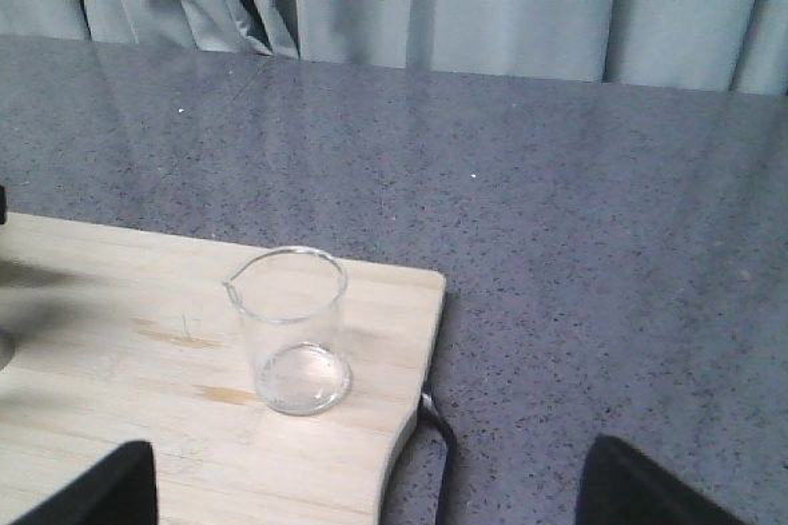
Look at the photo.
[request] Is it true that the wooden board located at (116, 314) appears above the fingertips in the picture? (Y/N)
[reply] Y.
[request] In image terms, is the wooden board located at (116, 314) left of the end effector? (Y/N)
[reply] Y.
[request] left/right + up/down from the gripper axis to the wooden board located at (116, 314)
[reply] Left 13.6cm, then down 5.5cm.
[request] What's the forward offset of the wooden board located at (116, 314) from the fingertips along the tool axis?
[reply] 22.7cm.
